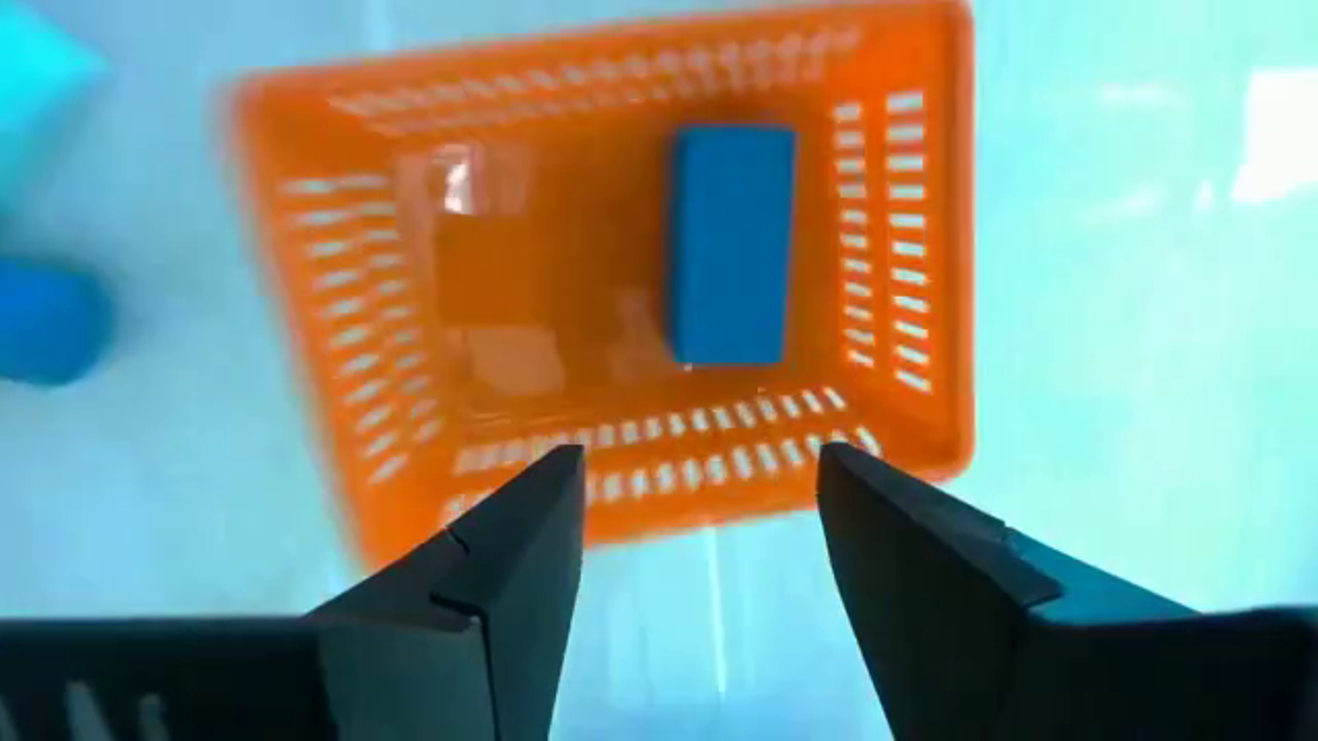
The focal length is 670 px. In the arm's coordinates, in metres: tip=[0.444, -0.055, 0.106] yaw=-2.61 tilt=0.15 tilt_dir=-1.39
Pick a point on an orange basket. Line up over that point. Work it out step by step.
Orange basket: pixel (620, 270)
Where the gripper would land: (678, 369)
Error right in the image ≈ -0.016 m
Error up in the image ≈ 0.026 m
Image right, in the arm's axes = (cos(yaw), sin(yaw)) = (cos(-2.61), sin(-2.61)) = (-0.862, -0.507)
Image up, in the arm's axes = (-sin(yaw), cos(yaw)) = (0.507, -0.862)
Move = error right × image right + error up × image up = -0.016 × (-0.862, -0.507) + 0.026 × (0.507, -0.862) = (0.027, -0.014) m
New position = tip + move = (0.444, -0.055) + (0.027, -0.014) = (0.471, -0.069) m
Length of the move = √(0.027² + (-0.014)²) = 0.030 m
Lined up before moving (within 0.02 m)? 0.030 ≥ 0.02, so no
